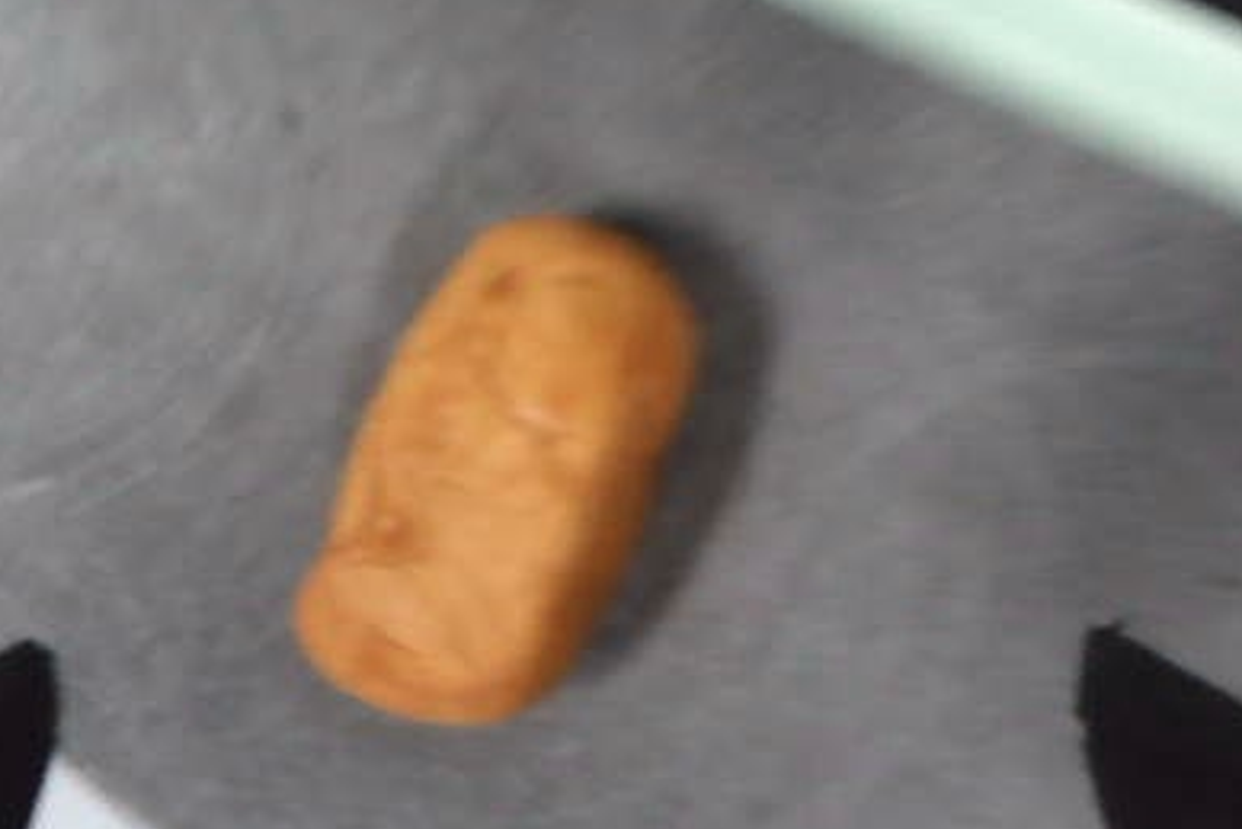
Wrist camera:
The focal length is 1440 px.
> Need to know how long the oblong orange-brown potato is before moving on. Use cm.
about 8.9 cm
> How broad is the oblong orange-brown potato, in cm?
about 5.1 cm
> In this picture, how far from the camera is the oblong orange-brown potato, in cm?
about 23.6 cm
